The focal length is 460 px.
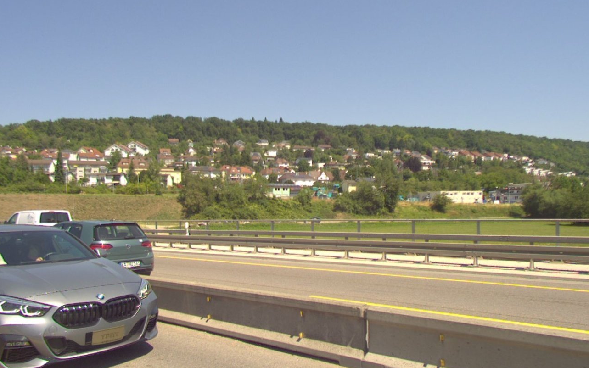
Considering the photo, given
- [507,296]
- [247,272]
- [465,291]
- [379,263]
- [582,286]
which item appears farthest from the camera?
[379,263]

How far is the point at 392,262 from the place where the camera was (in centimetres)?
1374

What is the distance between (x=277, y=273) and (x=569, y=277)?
6728 millimetres

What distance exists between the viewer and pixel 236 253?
17.7 m

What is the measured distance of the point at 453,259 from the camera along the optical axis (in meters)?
13.8

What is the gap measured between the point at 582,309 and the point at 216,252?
1347cm

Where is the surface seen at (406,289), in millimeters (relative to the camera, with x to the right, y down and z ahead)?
(2210, 2049, 9153)

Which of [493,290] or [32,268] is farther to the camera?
[493,290]

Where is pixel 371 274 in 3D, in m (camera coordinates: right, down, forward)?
(1.96, 2.27, 11.86)

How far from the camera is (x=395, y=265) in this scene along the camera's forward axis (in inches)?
521

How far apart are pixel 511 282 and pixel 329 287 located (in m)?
4.06

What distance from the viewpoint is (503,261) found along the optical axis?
42.7 feet

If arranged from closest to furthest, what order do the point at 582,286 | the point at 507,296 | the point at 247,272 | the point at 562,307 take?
the point at 562,307 → the point at 507,296 → the point at 582,286 → the point at 247,272

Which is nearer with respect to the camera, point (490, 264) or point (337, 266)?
point (490, 264)

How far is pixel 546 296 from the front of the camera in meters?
8.22

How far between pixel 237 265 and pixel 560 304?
891 cm

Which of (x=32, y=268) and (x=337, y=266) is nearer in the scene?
(x=32, y=268)

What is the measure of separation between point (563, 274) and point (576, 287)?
1543 mm

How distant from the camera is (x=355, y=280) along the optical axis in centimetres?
1072

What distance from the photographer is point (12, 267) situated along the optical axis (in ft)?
16.9

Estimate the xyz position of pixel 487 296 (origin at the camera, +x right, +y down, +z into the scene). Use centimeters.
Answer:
(348, 198, 838)

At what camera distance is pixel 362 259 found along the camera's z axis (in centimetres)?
1467

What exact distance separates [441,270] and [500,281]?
195cm
